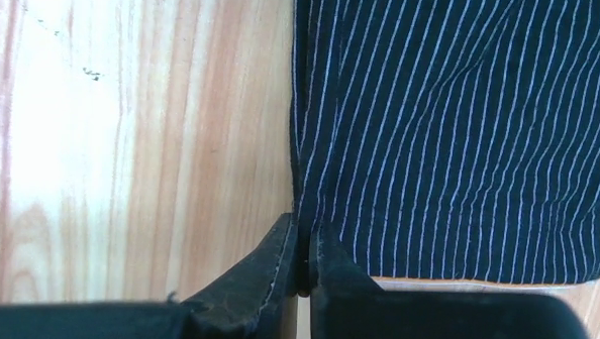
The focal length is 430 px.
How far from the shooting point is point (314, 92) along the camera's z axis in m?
0.150

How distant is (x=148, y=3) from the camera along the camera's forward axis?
0.130 m

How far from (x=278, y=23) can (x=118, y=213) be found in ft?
0.260

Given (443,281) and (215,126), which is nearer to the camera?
(215,126)

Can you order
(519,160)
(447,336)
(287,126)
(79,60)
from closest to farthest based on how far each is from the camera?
(447,336) < (79,60) < (287,126) < (519,160)

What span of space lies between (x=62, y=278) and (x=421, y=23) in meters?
0.147

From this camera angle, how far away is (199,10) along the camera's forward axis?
5.26 inches

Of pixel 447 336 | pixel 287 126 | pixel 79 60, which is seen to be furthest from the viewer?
pixel 287 126

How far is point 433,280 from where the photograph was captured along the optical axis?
176mm

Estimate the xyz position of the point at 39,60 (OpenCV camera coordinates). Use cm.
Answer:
(-7.3, -3.1, 12.6)

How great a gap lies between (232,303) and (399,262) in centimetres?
10.9

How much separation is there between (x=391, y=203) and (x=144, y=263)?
9.1 cm

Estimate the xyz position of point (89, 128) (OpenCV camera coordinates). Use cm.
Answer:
(-6.3, -1.2, 13.3)

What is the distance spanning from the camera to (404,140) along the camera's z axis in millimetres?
160

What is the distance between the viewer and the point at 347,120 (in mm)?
155

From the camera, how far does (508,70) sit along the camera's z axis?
0.530 feet

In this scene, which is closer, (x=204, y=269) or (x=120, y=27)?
(x=120, y=27)

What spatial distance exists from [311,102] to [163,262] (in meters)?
0.074

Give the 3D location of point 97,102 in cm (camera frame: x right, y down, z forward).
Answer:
(-6.0, -2.0, 13.2)

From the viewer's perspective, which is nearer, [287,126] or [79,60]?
[79,60]

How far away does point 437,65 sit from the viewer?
156 mm

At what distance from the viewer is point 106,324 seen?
3.4 cm

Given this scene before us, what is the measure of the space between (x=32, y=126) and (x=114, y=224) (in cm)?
3.7
